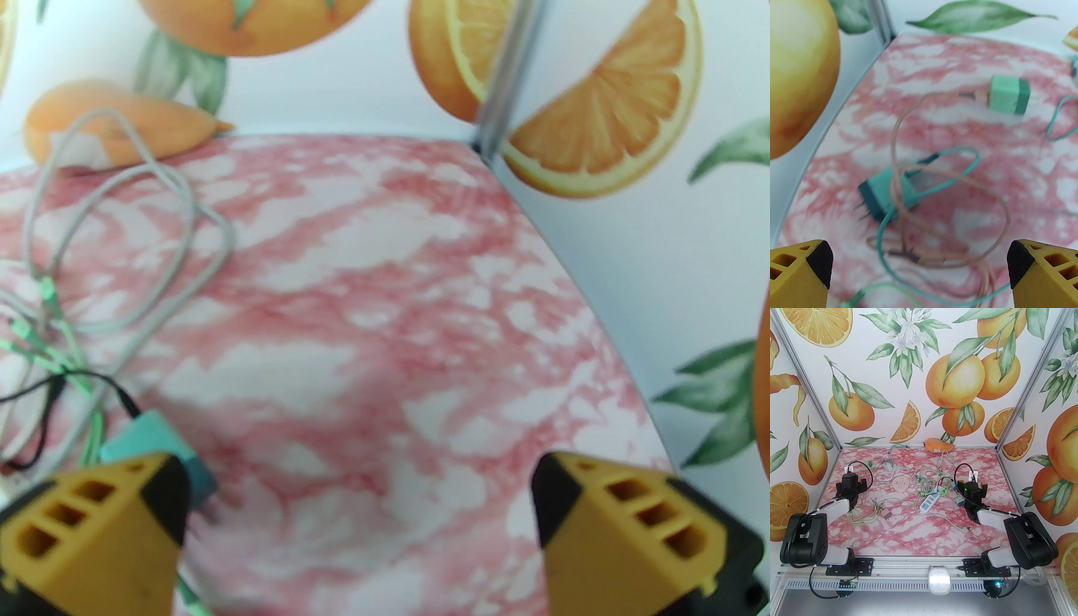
Q1. Please give the horizontal and the vertical move that line up the jaws with the orange carrot-shaped toy near (x=118, y=131).
a. left: 20.7 cm / down: 8.1 cm b. right: 20.7 cm / down: 8.1 cm c. left: 20.7 cm / up: 8.1 cm d. right: 20.7 cm / up: 8.1 cm
A1. c. left: 20.7 cm / up: 8.1 cm

Q2. how far forward must the claw go to be level with the orange carrot-shaped toy near (x=118, y=131)
a. 24.4 cm b. 51.9 cm
A2. a. 24.4 cm

